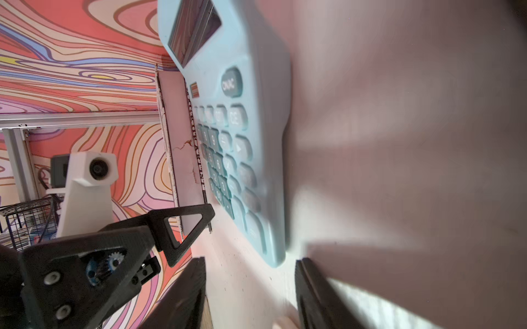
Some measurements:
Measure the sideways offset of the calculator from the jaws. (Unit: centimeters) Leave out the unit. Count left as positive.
+1.2

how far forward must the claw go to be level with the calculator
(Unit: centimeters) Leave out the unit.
2.9

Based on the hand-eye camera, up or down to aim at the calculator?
up

